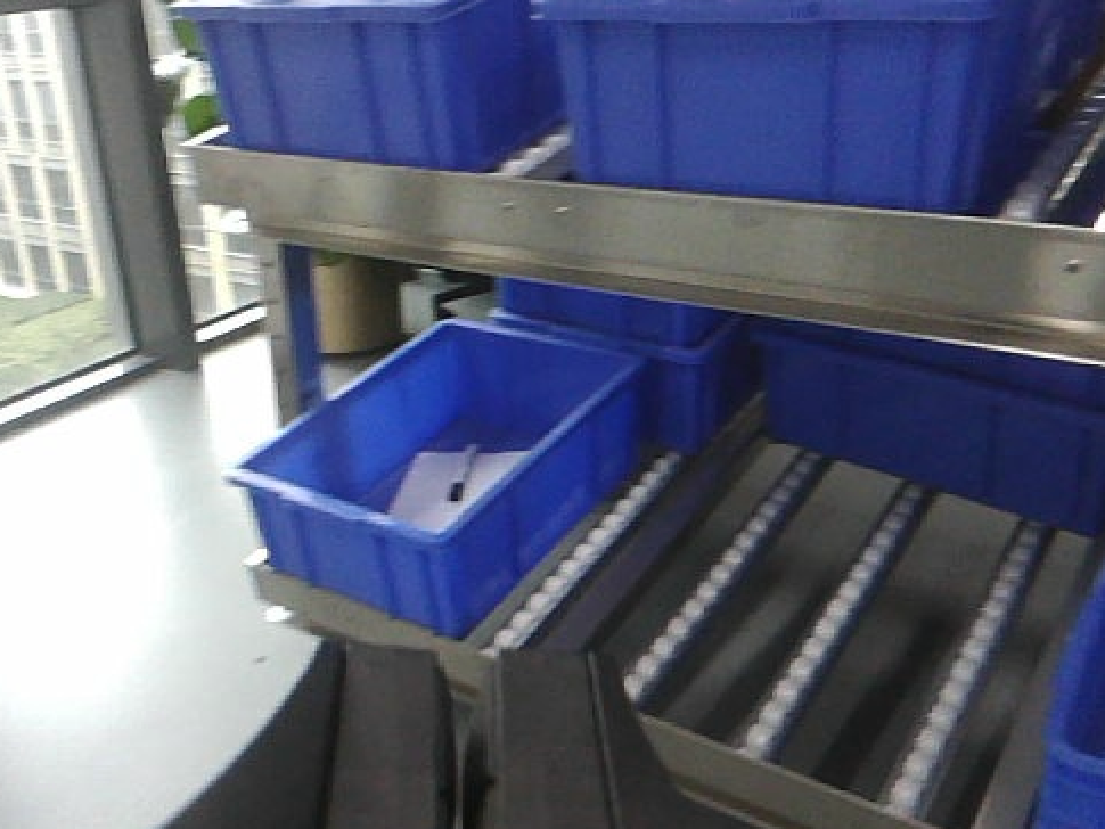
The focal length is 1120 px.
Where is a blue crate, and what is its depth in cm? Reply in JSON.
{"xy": [465, 386], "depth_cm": 170.3}
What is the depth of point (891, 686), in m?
1.455
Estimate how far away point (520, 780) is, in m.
0.093
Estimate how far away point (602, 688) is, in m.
0.111
